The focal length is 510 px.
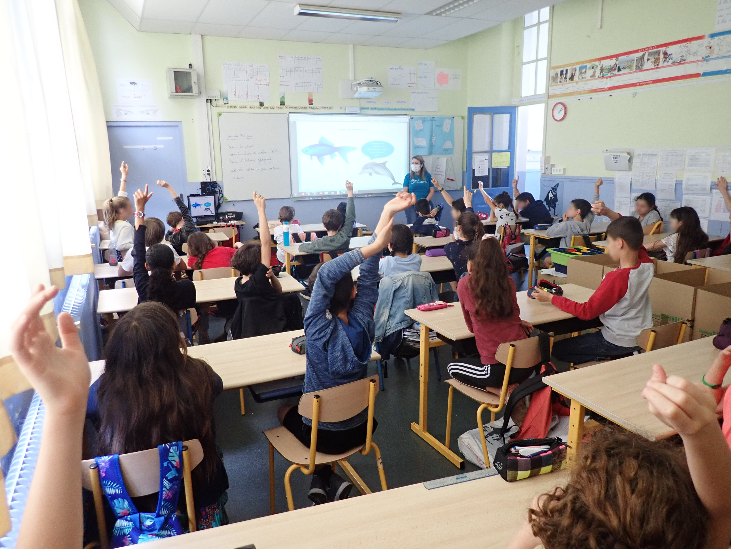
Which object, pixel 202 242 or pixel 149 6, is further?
pixel 149 6

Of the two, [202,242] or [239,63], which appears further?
[239,63]

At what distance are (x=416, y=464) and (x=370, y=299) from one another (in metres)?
1.09

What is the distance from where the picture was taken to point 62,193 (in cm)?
268

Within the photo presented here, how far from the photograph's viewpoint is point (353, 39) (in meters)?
8.23

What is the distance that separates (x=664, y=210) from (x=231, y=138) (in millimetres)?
6183

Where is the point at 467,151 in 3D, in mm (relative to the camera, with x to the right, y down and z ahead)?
(1843, -2234, 9219)

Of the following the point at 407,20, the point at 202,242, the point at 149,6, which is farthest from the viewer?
the point at 407,20

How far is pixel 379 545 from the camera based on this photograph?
1.23 meters

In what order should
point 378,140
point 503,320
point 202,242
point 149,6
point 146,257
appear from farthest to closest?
point 378,140 > point 149,6 > point 202,242 > point 146,257 > point 503,320

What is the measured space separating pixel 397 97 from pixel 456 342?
23.0ft

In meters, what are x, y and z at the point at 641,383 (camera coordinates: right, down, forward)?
(1.09, 0.43, 2.00)

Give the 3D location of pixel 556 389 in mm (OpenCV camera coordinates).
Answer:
(758, 455, 2023)

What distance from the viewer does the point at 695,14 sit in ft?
18.7

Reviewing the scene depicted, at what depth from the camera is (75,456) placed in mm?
765

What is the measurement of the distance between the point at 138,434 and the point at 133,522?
28 centimetres

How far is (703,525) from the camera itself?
0.81 m

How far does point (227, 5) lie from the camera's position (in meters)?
6.21

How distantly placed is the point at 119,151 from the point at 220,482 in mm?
6889

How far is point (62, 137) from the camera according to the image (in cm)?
307

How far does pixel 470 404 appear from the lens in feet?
11.3

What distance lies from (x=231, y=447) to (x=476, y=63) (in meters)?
8.42

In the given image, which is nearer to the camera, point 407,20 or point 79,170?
point 79,170
